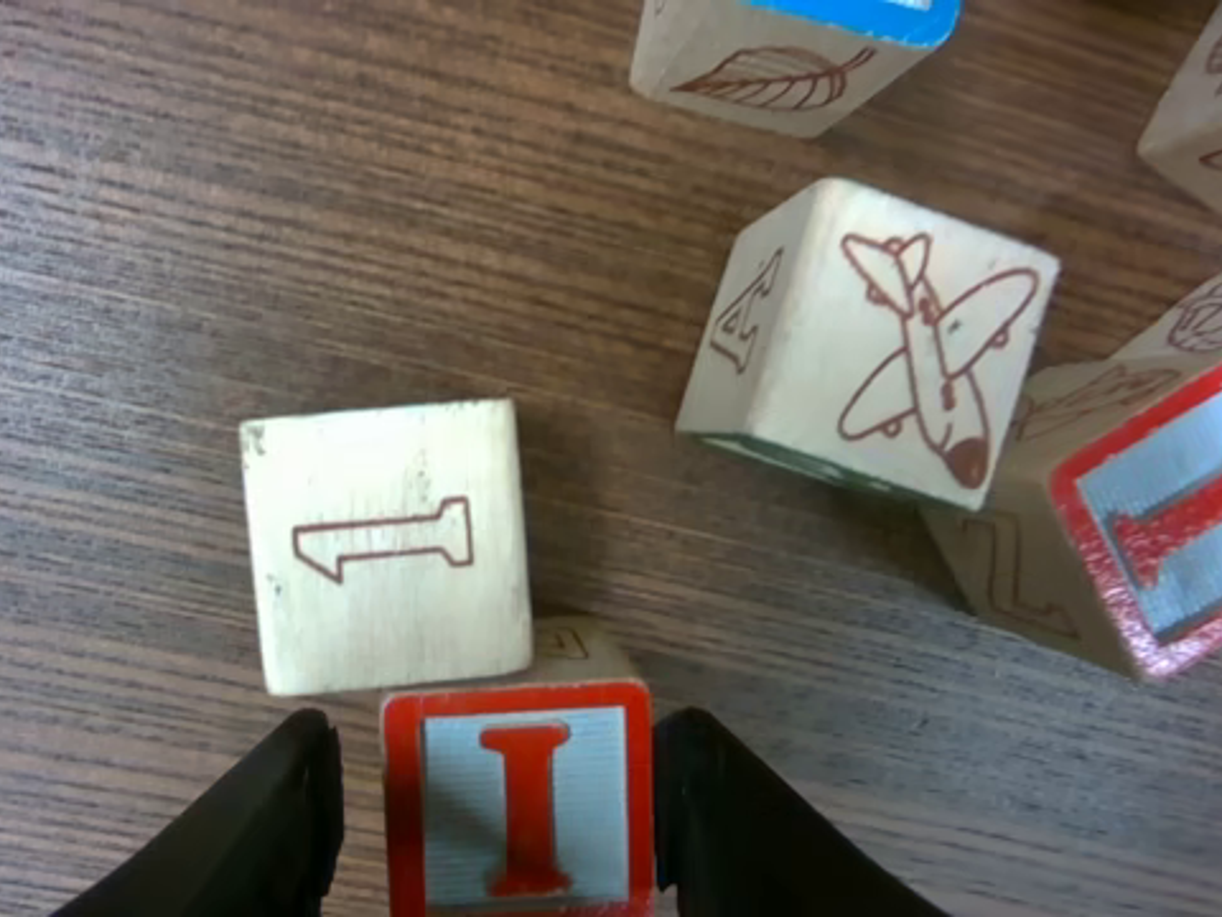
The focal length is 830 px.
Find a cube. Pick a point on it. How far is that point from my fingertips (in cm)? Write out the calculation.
Where the fingertips would meet: pixel (502, 753), depth ≈ 9.5 cm
Cube: pixel (877, 314), depth ≈ 9.3 cm
Ahead = object depth - fingertip depth = 9.3 - 9.5 = -0.2 cm
Right of the fingertips ≈ 4.2 cm
Down from the fingertips ≈ -5.0 cm
Total distance = √(ahead² + right² + down²) = √((-0.2)² + 4.2² + (-5.0)²) = 6.5 cm
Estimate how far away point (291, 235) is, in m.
0.119
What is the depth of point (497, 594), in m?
0.092
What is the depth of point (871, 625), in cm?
12.7
